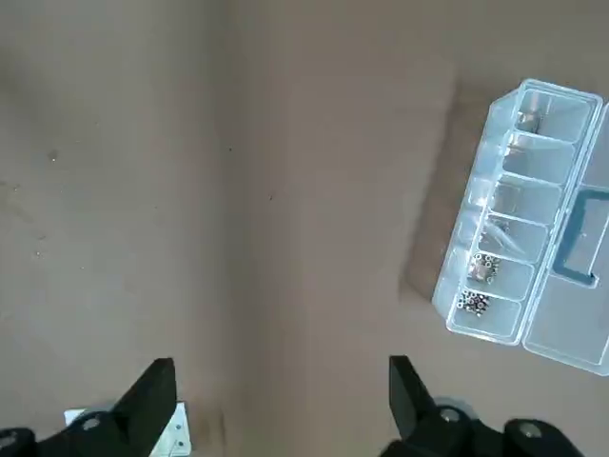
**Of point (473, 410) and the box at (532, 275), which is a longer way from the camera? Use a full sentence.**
Between point (473, 410) and the box at (532, 275), the more distant from the lens is point (473, 410).

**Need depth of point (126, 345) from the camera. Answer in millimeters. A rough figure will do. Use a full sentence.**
The camera sees point (126, 345) at a depth of 643 mm.

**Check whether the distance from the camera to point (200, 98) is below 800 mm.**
yes

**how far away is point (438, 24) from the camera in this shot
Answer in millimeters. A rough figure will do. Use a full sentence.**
The estimated depth of point (438, 24) from the camera is 554 mm.

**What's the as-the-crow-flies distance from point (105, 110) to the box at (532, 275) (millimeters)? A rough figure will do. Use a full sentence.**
The distance separating point (105, 110) and the box at (532, 275) is roughly 687 mm.

